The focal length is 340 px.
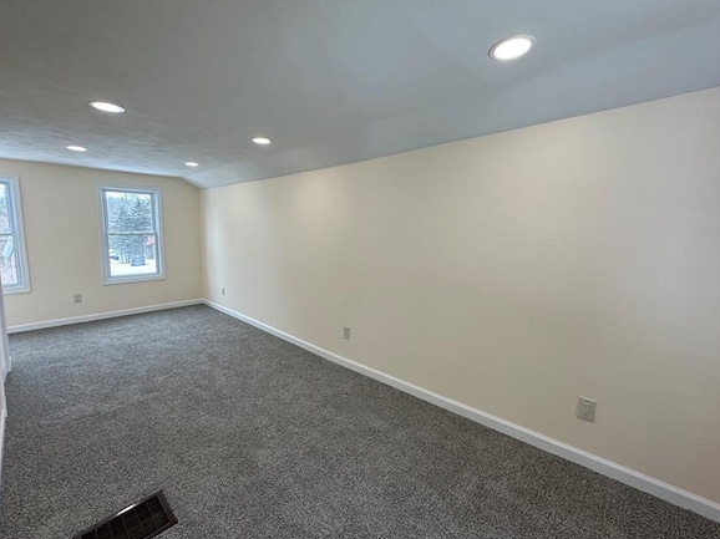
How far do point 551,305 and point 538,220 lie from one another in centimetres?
53

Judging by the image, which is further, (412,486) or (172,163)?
(172,163)

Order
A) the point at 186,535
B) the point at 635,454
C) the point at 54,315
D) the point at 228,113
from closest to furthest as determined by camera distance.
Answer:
the point at 186,535
the point at 635,454
the point at 228,113
the point at 54,315

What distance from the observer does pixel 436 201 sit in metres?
2.59

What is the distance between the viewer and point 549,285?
6.85 ft

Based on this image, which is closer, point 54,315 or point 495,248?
point 495,248

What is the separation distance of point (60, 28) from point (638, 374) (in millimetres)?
3098

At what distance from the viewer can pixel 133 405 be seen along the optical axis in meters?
2.69

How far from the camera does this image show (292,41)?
4.46ft

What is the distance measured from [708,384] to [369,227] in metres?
2.37

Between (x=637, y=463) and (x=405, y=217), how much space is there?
2.12 m

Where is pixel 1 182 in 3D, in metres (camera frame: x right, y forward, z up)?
(-4.36, 4.04, 1.06)

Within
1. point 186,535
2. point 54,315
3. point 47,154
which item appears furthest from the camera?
point 54,315

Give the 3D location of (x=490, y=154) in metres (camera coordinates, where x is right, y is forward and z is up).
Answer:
(0.88, 2.27, 0.77)

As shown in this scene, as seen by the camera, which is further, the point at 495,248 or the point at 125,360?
the point at 125,360

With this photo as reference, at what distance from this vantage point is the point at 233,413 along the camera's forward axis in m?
2.60

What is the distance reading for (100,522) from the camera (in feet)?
5.37

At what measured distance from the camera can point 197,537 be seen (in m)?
1.57

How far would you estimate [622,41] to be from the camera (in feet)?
4.54

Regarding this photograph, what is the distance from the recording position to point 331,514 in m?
1.71

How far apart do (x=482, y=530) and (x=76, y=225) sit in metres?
5.74

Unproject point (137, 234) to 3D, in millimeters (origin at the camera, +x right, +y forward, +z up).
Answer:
(-3508, 5264, 554)

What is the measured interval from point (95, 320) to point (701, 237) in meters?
6.47
